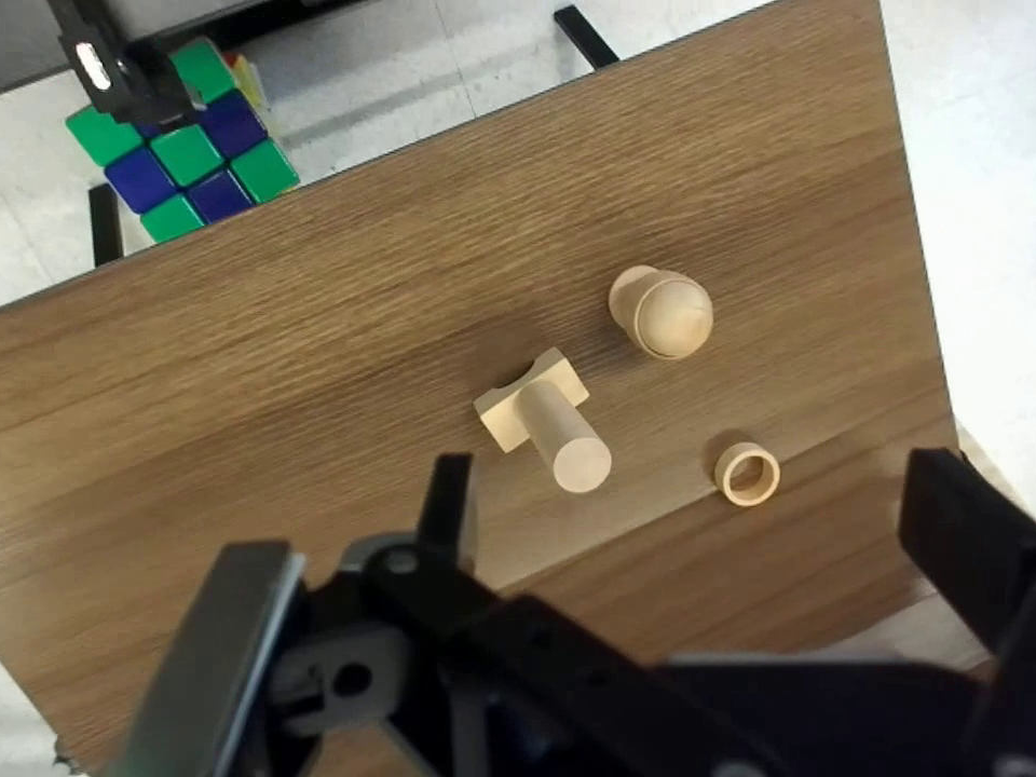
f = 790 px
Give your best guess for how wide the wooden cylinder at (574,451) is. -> about 2.9 cm
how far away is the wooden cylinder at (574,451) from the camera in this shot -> about 38.9 cm
